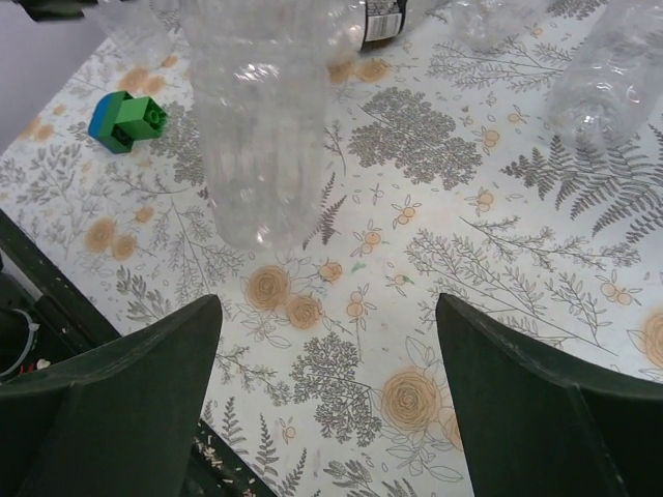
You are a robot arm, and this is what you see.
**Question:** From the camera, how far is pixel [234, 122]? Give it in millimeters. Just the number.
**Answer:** 187

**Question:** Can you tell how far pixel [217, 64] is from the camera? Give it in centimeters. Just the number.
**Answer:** 17.4

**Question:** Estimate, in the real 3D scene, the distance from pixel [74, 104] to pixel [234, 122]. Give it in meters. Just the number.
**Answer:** 0.484

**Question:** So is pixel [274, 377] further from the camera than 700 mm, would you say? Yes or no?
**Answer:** no

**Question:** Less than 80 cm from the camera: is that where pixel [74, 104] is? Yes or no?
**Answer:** yes

